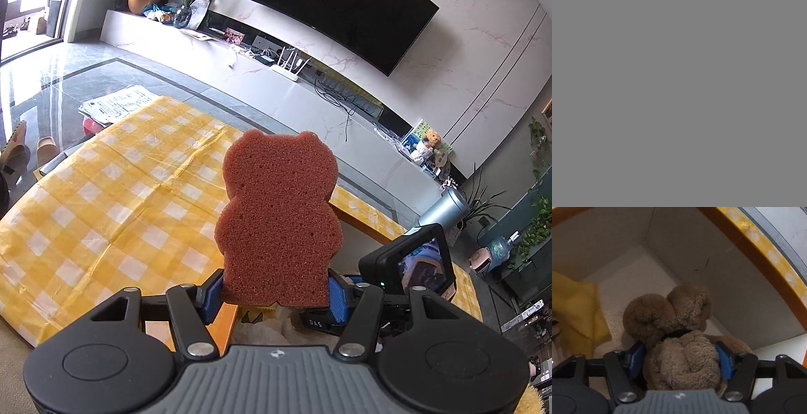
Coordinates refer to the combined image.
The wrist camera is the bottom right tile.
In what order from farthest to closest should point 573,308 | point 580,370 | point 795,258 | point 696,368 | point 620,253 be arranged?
1. point 795,258
2. point 620,253
3. point 573,308
4. point 696,368
5. point 580,370

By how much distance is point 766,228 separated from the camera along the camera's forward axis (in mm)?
1197

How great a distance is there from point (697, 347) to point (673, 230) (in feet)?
0.42

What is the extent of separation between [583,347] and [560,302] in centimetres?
4.6

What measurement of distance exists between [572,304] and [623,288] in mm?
70

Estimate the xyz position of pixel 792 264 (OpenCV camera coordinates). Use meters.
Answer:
(0.847, -0.334, 1.146)

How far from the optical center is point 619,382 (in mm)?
68

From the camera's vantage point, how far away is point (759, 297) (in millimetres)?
160

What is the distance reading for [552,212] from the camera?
0.09 metres

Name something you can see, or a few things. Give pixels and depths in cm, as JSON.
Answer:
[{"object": "brown plush bear", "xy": [681, 331], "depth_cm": 12.4}, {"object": "yellow cloth", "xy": [567, 304], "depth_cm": 14.0}]

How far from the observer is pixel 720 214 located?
136 millimetres

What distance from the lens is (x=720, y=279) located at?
180 millimetres

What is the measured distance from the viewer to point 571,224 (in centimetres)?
11.1

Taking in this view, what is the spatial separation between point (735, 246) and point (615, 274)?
13.8cm

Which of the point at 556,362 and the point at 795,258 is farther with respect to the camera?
the point at 795,258

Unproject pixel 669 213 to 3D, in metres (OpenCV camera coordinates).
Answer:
(-0.010, -0.100, 0.168)

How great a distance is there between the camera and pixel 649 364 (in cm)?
11.6
